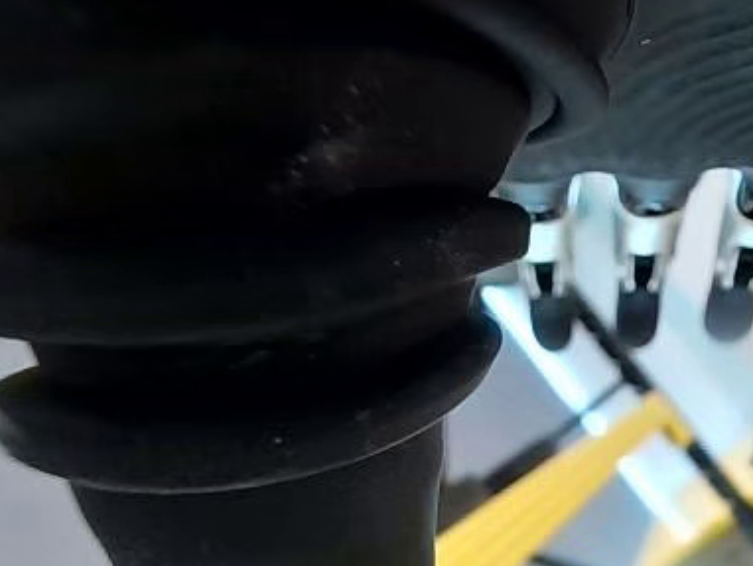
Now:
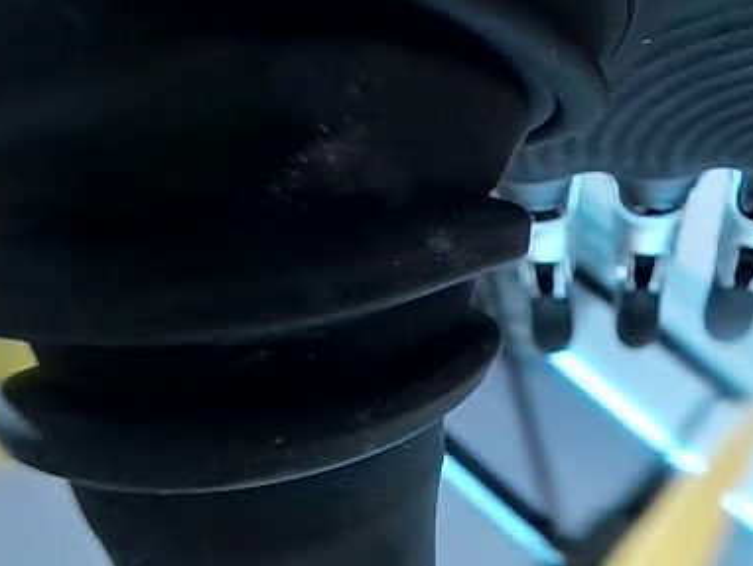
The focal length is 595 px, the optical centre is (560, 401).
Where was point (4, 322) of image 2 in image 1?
on the gripper
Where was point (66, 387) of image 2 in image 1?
on the gripper
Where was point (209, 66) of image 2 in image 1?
on the gripper
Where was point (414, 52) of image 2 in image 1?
on the gripper
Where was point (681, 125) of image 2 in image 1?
on the gripper
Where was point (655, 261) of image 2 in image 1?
on the gripper
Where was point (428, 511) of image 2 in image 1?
on the gripper
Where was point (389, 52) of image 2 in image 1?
on the gripper
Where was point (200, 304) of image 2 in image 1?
on the gripper
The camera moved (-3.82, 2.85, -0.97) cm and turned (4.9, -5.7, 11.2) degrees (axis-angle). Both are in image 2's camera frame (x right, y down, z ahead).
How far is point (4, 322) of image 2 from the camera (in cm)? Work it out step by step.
In image 1: it moves with the camera, so can't triangulate
Depth ~ 4.6 cm
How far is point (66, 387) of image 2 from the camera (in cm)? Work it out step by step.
In image 1: it moves with the camera, so can't triangulate
Depth ~ 5.2 cm
